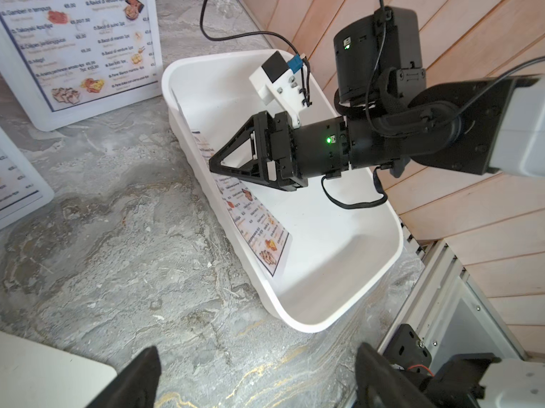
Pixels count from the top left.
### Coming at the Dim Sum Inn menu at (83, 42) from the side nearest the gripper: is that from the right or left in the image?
Right

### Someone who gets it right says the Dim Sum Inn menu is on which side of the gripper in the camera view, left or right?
Left

